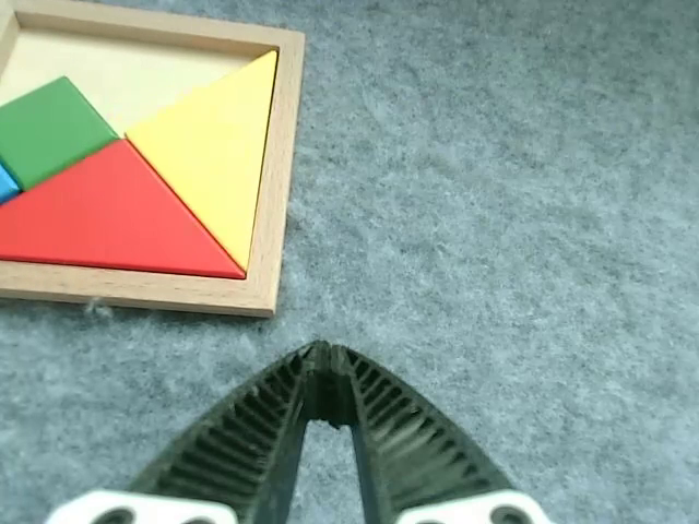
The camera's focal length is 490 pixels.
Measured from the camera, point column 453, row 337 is 0.172 m away.
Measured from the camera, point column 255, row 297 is 0.159 m away.
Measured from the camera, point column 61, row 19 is 0.192 m away.
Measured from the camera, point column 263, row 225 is 0.169 m away.
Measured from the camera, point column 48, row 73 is 0.188 m away.
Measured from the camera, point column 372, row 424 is 0.095 m away.
